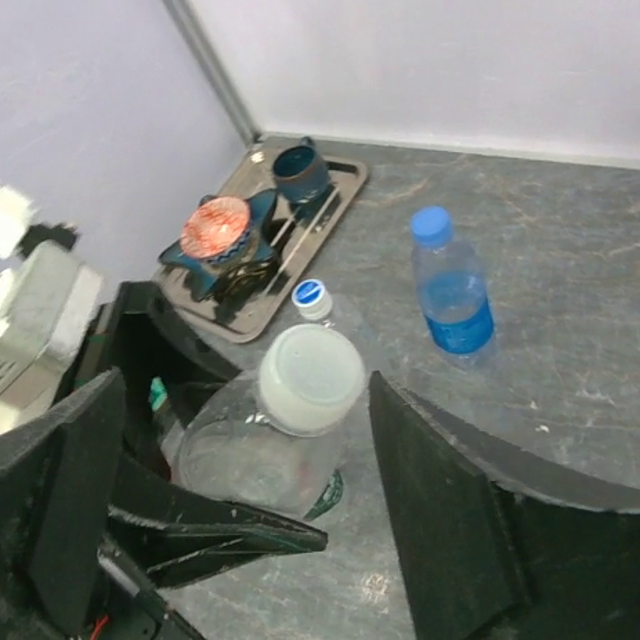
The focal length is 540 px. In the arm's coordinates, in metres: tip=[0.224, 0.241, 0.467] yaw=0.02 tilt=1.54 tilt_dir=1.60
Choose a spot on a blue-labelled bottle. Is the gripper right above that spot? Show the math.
Blue-labelled bottle: pixel (449, 292)
Spot straight below the gripper: (304, 445)
Gap right in the image ≈ 0.058 m
Gap up in the image ≈ 0.239 m
Image right, in the arm's axes = (cos(yaw), sin(yaw)) = (cos(0.02), sin(0.02)) = (1.000, 0.020)
Image up, in the arm's axes = (-sin(yaw), cos(yaw)) = (-0.020, 1.000)
Move = gap right × image right + gap up × image up = 0.058 × (1.000, 0.020) + 0.239 × (-0.020, 1.000) = (0.053, 0.240) m
New position = tip + move = (0.224, 0.241) + (0.053, 0.240) = (0.277, 0.481) m
Distance to move = √(0.053² + 0.240²) = 0.246 m
Lined up (within 0.02 m)? 0.246 ≥ 0.02, so no
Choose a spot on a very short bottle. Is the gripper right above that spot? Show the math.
Very short bottle: pixel (311, 302)
Spot straight below the gripper: (304, 445)
Gap right in the image ≈ -0.053 m
Gap up in the image ≈ 0.221 m
Image right, in the arm's axes = (cos(yaw), sin(yaw)) = (cos(0.02), sin(0.02)) = (1.000, 0.020)
Image up, in the arm's axes = (-sin(yaw), cos(yaw)) = (-0.020, 1.000)
Move = gap right × image right + gap up × image up = -0.053 × (1.000, 0.020) + 0.221 × (-0.020, 1.000) = (-0.057, 0.220) m
New position = tip + move = (0.224, 0.241) + (-0.057, 0.220) = (0.167, 0.461) m
Distance to move = √((-0.057)² + 0.220²) = 0.227 m
Lined up (within 0.02 m)? 0.227 ≥ 0.02, so no
